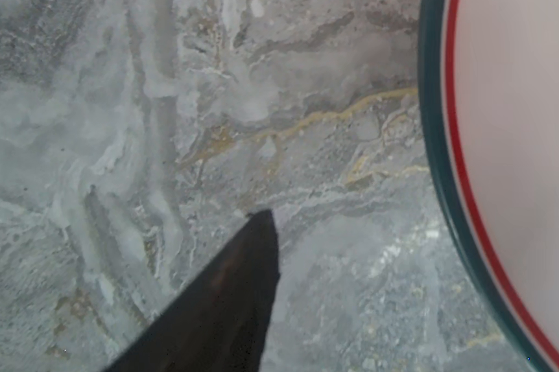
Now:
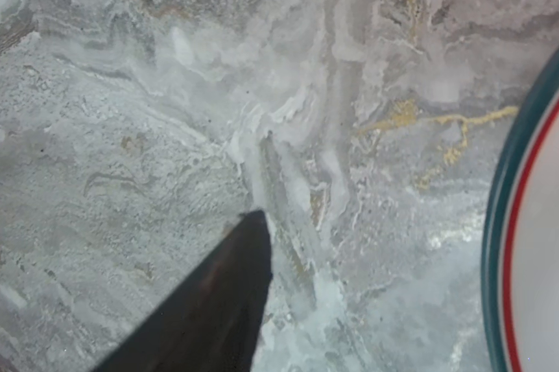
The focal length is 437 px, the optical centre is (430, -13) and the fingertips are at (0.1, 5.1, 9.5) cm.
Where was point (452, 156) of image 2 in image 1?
[271, 171]
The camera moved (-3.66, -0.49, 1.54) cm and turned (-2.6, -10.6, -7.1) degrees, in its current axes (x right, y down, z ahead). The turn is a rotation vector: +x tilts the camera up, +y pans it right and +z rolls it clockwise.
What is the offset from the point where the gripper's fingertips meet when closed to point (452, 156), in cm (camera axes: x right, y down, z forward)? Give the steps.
In image 1: (271, 171)
Lens distortion: small
Corrected for the turn = (271, 171) rotated by (2.6, 10.6, 7.1) degrees = (341, 125)
Disparity in x = 341 - 452 = -111 px
Pixels from centre = 341 - 430 = -89 px
Depth = (focal length * move right - pixels from centre * move ahead) / disparity = (437 * (-3.66) - (-89) * 1.54) / (-111) = (-1599.42 - (-137.06)) / (-111) = -1462.36 / (-111) = 13.2 cm
Right of the camera ≈ 0.7 cm
Down from the camera ≈ 4.8 cm
Offset = (right, down, depth) - fingertips = (0.7, 4.8, 13.2) - (0.1, 5.1, 9.5) = (0.6, -0.3, 3.7) cm
Between the fingers? no
